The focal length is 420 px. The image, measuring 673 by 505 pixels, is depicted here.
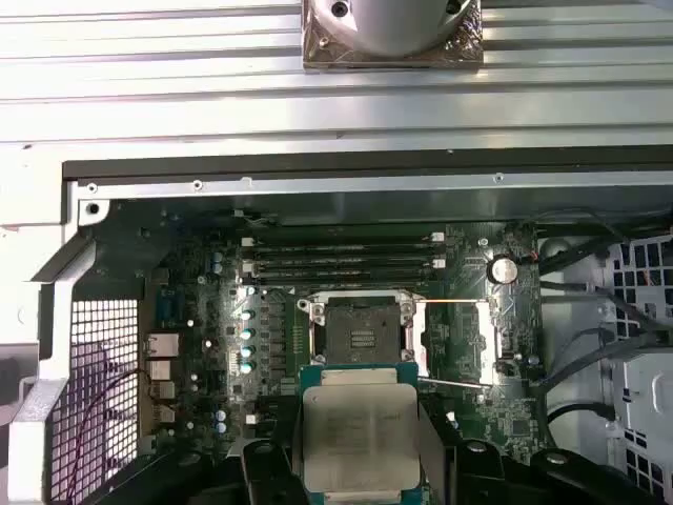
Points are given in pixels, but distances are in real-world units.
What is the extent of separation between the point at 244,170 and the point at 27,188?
4.07 inches

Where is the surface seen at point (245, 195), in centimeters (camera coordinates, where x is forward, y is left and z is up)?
(19.4, 4.1, 2.9)

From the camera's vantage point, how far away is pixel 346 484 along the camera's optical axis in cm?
15.1

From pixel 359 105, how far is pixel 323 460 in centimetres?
30.5

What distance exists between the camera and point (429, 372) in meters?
0.33

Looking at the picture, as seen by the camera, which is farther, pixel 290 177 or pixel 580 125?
pixel 580 125

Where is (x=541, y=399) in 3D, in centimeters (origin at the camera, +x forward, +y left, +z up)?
(30.9, -15.5, -10.6)

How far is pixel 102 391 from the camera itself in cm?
25.3

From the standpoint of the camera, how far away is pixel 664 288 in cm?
28.3

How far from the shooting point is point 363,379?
0.16 m

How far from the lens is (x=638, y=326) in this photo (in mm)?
306

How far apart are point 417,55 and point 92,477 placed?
15.40 inches

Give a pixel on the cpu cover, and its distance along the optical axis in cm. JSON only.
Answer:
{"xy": [454, 341], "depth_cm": 32.9}

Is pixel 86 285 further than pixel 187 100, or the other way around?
pixel 187 100

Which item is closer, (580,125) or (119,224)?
(119,224)

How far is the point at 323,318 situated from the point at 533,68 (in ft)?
0.95

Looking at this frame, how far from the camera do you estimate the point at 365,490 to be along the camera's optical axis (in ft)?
0.50

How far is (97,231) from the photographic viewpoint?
0.21m
